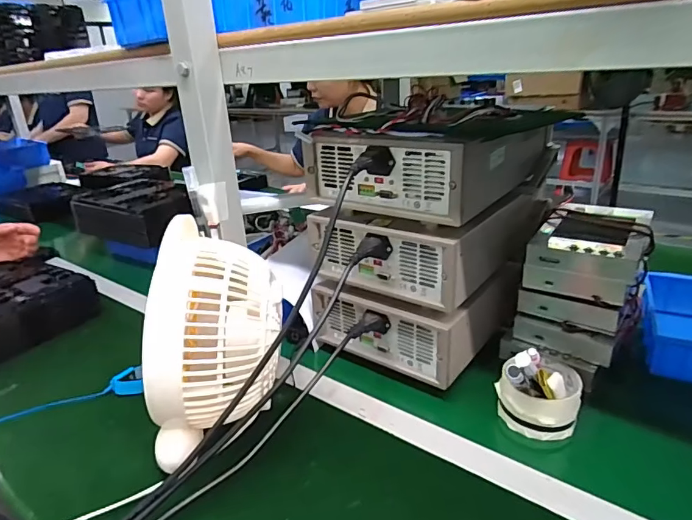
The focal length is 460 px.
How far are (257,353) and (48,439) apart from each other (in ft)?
1.017

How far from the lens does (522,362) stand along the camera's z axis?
1.578ft

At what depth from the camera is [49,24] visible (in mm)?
1289

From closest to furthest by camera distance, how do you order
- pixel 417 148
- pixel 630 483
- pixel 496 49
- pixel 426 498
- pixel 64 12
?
pixel 496 49 < pixel 426 498 < pixel 417 148 < pixel 630 483 < pixel 64 12

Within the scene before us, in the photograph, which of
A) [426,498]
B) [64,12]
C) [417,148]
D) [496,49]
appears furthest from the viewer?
[64,12]

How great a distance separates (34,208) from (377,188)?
1.425 metres

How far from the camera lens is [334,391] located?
61.9 cm

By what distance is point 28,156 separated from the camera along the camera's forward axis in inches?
72.94

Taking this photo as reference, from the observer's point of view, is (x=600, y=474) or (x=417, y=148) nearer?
(x=417, y=148)

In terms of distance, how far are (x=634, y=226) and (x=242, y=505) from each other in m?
0.625

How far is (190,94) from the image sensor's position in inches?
21.75

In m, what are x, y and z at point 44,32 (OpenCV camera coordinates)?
(-0.861, -0.648, 1.302)

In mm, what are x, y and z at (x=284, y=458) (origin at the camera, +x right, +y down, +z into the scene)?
(-68, 219, 512)

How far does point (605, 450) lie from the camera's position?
0.639 meters

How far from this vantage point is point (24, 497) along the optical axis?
485mm

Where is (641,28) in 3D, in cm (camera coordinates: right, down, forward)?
(19.9, -15.6, 31.7)

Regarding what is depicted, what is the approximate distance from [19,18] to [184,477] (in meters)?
1.317

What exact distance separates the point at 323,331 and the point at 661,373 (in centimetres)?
46.7

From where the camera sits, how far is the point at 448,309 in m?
0.551

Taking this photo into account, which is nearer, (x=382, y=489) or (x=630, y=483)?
(x=382, y=489)

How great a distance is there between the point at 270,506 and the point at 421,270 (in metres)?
0.304

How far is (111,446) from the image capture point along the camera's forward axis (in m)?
0.538

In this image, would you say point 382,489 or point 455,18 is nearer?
point 455,18
